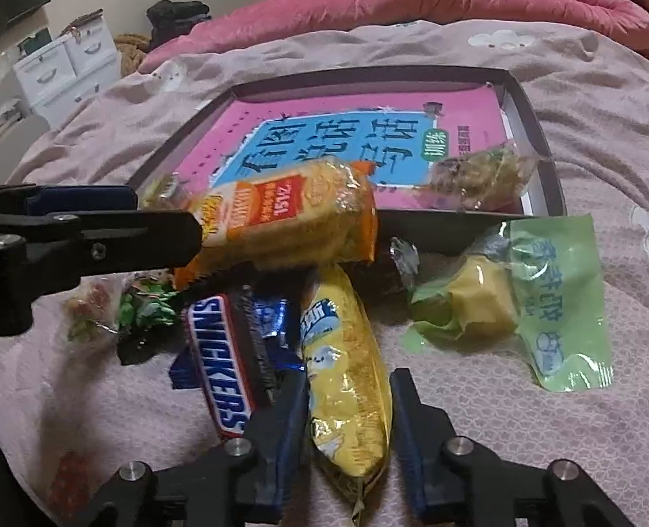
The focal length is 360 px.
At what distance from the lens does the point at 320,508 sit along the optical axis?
0.336ft

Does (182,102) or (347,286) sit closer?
(347,286)

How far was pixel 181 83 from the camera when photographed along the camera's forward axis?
546mm

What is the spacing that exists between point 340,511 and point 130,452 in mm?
105

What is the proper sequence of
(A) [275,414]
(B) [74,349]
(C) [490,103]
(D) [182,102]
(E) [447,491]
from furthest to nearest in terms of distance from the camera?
(D) [182,102] > (C) [490,103] > (B) [74,349] > (A) [275,414] > (E) [447,491]

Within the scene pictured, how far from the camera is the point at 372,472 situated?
0.088 metres

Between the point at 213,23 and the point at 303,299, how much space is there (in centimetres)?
92.9

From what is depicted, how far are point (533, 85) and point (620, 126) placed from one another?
10.8cm

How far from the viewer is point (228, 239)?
0.482 ft

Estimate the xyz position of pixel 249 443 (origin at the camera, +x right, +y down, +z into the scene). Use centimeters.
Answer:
(-1.8, 4.2, 7.4)

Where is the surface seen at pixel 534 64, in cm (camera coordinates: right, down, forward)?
(22.1, -22.3, 28.8)

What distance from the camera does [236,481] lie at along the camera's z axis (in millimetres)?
67

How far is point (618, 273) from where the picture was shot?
0.125 m

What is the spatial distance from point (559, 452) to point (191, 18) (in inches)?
97.21

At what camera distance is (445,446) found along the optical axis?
0.070 m

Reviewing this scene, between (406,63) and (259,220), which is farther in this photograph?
(406,63)

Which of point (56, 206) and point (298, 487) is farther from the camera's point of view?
point (56, 206)

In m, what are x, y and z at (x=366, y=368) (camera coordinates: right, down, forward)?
(0.014, 0.035, 0.113)

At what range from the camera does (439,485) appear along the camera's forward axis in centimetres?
6.2

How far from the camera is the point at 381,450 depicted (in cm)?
9.2

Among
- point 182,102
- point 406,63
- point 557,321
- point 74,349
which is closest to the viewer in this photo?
point 557,321

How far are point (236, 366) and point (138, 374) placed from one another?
81 millimetres

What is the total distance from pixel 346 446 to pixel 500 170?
146 millimetres
